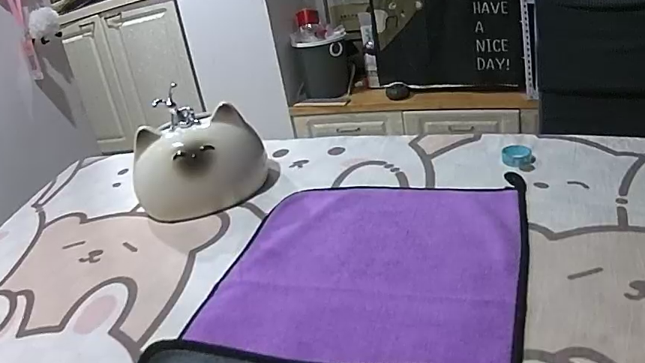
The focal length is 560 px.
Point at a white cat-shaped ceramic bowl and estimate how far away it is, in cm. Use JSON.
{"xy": [190, 170], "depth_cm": 64.4}
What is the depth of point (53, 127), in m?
1.214
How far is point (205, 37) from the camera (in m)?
2.279
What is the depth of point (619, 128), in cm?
125.9
